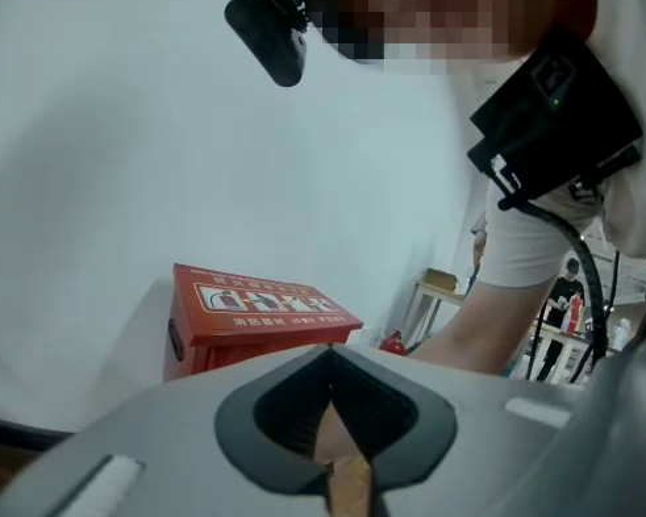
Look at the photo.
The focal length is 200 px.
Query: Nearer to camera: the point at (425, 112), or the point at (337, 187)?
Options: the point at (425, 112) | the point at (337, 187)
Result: the point at (337, 187)
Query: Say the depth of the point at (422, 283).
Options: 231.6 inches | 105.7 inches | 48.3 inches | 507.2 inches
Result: 48.3 inches
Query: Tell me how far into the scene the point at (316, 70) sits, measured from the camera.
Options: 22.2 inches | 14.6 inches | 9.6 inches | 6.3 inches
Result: 14.6 inches
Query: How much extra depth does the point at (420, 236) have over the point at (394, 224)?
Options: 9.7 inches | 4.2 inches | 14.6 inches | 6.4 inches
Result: 9.7 inches
